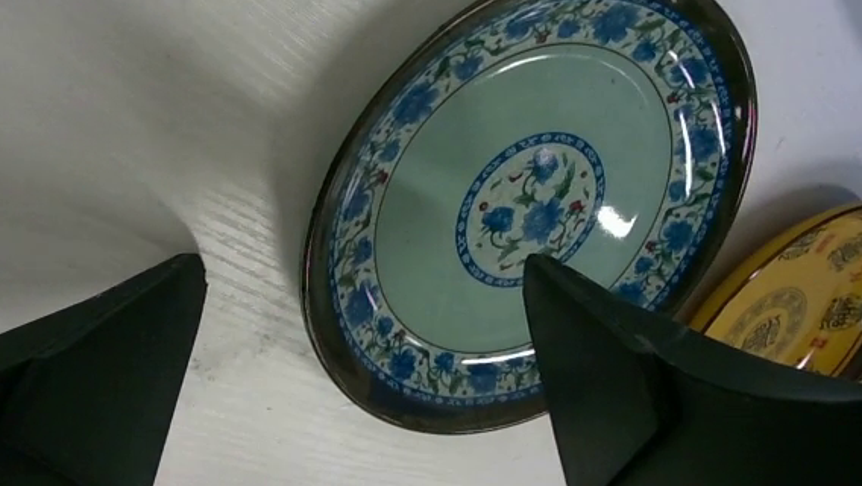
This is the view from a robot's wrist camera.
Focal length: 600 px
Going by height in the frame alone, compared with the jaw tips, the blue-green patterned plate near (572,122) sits higher.
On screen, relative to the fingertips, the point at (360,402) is lower.
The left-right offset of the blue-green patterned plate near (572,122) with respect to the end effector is 5.8 centimeters right.
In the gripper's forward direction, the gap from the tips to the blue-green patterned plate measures 4.2 centimeters.
